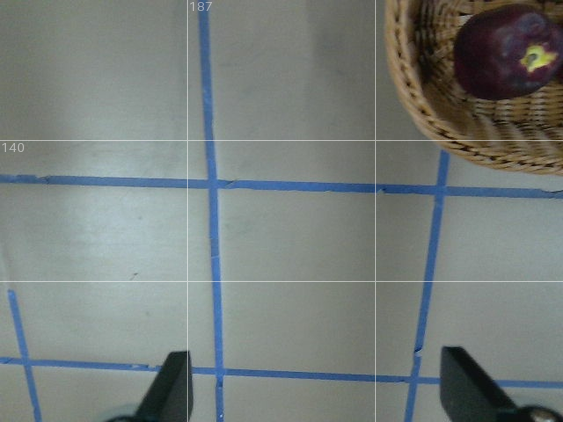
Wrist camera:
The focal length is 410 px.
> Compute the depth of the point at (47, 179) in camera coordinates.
Around 438 mm
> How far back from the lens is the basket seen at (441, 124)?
Around 329 mm
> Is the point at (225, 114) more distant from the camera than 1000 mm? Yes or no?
No
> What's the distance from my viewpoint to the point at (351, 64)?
Around 389 mm
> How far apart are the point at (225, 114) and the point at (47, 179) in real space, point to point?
Around 207 mm
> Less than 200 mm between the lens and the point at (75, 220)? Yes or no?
No
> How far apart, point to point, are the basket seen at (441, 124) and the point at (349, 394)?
Around 350 mm
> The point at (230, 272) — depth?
Around 463 mm
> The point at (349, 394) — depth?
Around 508 mm
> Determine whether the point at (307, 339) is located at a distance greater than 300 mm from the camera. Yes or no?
Yes
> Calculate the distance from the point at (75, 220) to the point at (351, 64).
Around 336 mm
